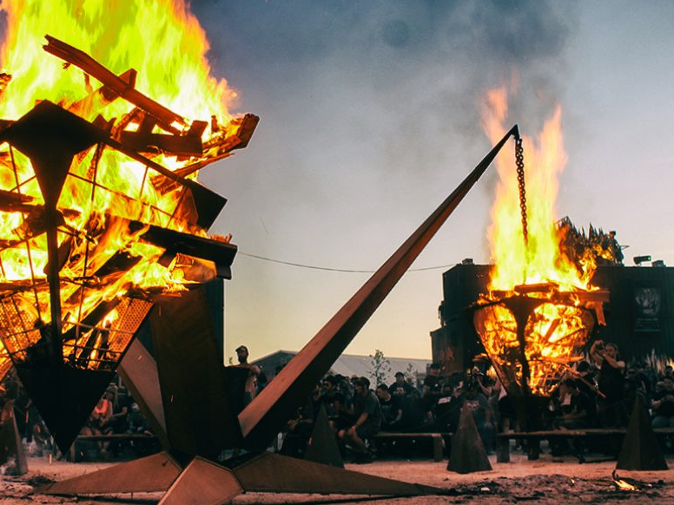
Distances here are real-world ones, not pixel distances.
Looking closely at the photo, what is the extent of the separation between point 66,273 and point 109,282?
407mm

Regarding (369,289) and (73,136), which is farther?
(369,289)

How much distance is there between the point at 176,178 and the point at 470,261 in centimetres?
3441

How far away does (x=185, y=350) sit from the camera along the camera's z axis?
7.79 meters

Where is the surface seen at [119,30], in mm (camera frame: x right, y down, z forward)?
(-2110, -2151, 6877)

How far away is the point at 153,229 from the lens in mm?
5886

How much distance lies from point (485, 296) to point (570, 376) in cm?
517

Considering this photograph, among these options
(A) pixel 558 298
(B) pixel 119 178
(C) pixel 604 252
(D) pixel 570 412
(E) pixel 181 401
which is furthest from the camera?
(C) pixel 604 252

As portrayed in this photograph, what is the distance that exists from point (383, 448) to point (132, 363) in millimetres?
9115

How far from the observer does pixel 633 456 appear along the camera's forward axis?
11.7 metres

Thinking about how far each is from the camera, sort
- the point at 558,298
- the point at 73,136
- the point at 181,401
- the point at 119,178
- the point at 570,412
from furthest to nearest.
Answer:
the point at 570,412
the point at 558,298
the point at 181,401
the point at 119,178
the point at 73,136

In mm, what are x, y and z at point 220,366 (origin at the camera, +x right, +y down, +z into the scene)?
(-1315, 1285, 7972)

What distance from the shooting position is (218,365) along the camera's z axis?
7978mm

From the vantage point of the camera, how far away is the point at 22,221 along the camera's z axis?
18.8 ft

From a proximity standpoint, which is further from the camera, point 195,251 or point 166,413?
point 166,413

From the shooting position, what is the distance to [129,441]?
16413mm

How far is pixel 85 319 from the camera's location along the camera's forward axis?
18.9ft

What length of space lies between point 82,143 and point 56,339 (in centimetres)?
150

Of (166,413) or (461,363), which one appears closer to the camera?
(166,413)

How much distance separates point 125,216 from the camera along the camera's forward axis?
6.07 meters

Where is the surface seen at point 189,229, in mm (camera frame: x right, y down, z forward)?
(-1370, -214, 6602)

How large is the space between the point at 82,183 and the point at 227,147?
4.43 feet

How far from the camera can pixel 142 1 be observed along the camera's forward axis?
23.0 ft
